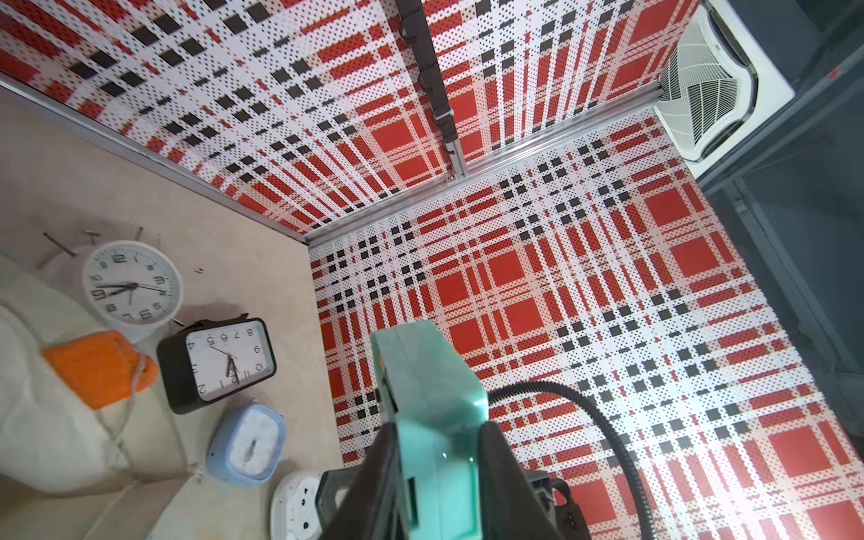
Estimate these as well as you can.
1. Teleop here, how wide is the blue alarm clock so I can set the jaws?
About 98mm
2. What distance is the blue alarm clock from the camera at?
About 433mm
